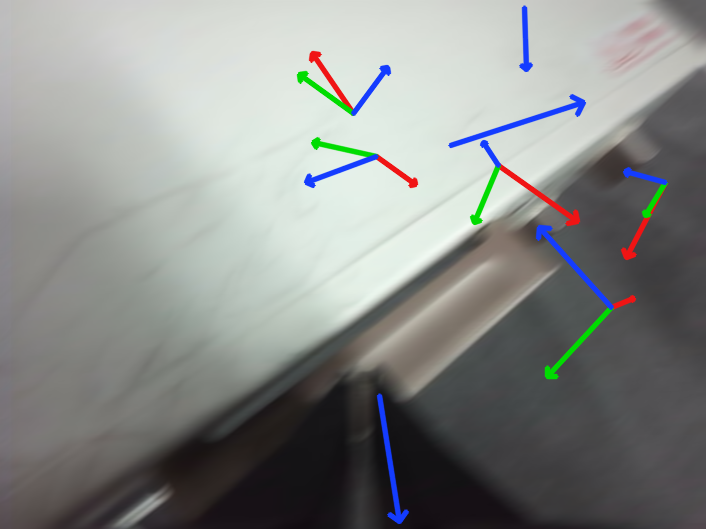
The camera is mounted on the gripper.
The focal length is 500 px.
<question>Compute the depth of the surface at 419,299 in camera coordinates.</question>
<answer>Approximately 0.156m.</answer>
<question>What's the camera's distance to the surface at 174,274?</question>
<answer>That's 0.128m.</answer>
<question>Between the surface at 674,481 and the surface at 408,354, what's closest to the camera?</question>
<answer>the surface at 408,354</answer>
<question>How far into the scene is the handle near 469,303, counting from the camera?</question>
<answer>Its depth is about 0.159m.</answer>
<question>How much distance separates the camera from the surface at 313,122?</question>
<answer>About 0.158m from the camera.</answer>
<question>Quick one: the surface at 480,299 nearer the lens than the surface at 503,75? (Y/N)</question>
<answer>Y.</answer>
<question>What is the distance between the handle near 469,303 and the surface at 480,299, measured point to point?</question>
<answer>My estimate is 0.004m.</answer>
